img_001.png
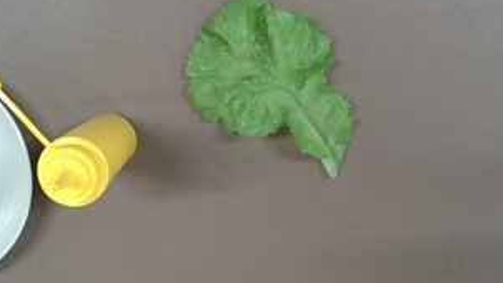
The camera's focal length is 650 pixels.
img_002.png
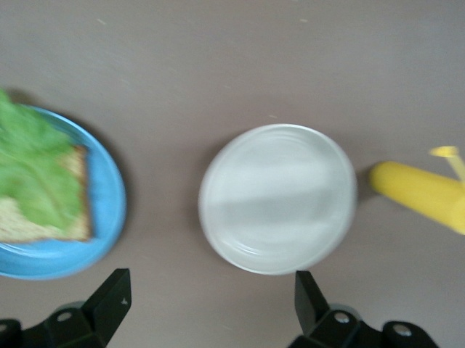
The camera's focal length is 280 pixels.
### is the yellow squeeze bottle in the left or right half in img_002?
Right

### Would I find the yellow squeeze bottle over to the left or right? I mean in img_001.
Left

